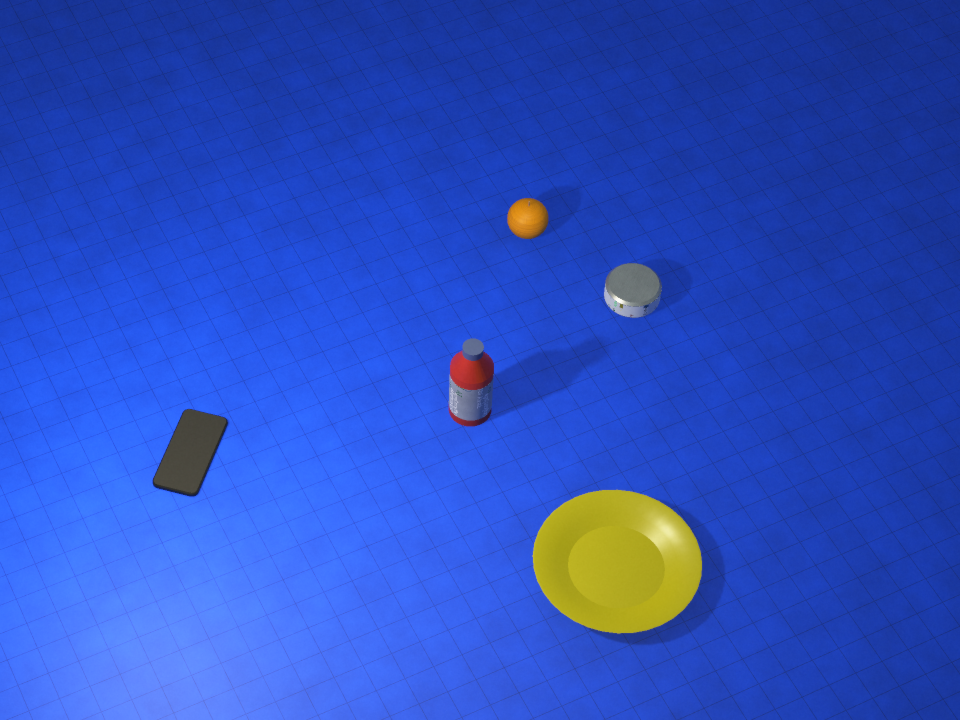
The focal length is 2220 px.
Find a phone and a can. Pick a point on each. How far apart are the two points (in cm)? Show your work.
Phone: at (190, 452), depth ~ 315.9 cm
Can: at (632, 290), depth ~ 333.4 cm
Offset across the image ~ 68.2 cm
Depth offset = 333.4 - 315.9 = 17.5 cm
Total distance = sqrt(offset across the image**2 + depth offset**2) = sqrt(68.2**2 + 17.5**2) = 70.4 cm
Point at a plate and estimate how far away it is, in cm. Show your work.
Position in the image: (617, 561)
Edge pixels: (533, 561), (701, 561)
Span in pixels = 701 - 533 = 168 px
Real span ~ 23.2 cm
Distance = focal length * real span / span in pixels = 2220 * 23.2 / 168 = 306.6 cm
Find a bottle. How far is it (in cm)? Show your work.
Position in the image: (471, 384)
Edge pixels: (449, 381), (492, 383)
Span in pixels = sqrt((492 - 449)**2 + (383 - 381)**2) = 43 px
Real span ~ 6.1 cm
Distance = focal length * real span / span in pixels = 2220 * 6.1 / 43 = 314.9 cm
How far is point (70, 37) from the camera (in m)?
3.670
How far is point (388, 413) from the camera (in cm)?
322.2
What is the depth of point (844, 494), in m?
3.162
